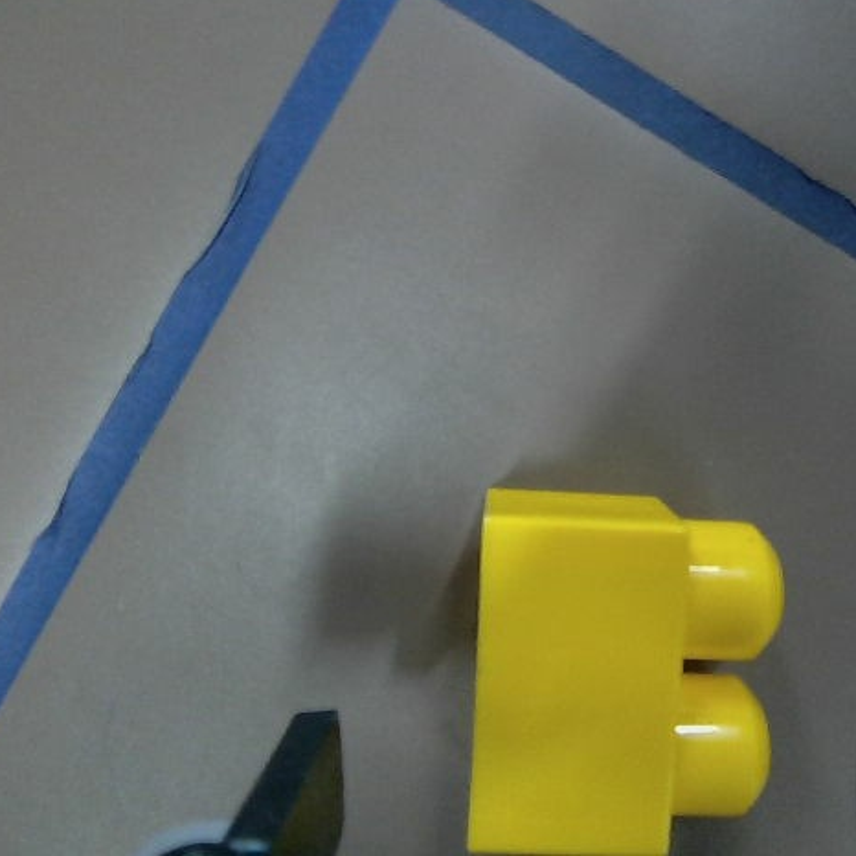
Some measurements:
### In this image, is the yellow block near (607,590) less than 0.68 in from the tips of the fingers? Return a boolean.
false

